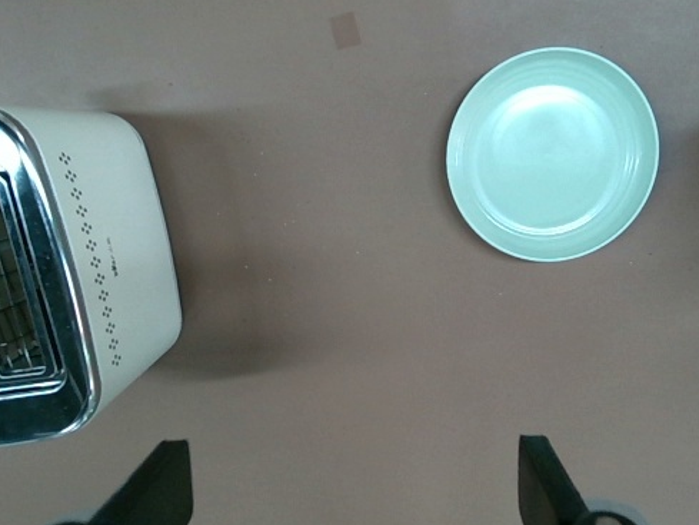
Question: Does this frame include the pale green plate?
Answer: yes

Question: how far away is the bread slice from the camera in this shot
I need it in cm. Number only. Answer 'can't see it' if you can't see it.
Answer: can't see it

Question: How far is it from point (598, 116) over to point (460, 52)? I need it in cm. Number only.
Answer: 14.4

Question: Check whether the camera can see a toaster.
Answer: yes

